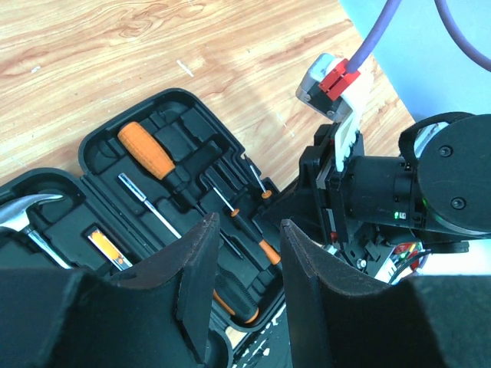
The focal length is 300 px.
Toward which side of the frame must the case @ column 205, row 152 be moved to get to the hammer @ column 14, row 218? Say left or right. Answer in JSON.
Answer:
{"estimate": "left"}
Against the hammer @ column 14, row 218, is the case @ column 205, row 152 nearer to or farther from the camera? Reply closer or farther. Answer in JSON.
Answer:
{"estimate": "farther"}
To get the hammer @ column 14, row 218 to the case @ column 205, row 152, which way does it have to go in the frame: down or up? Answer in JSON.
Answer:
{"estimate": "up"}
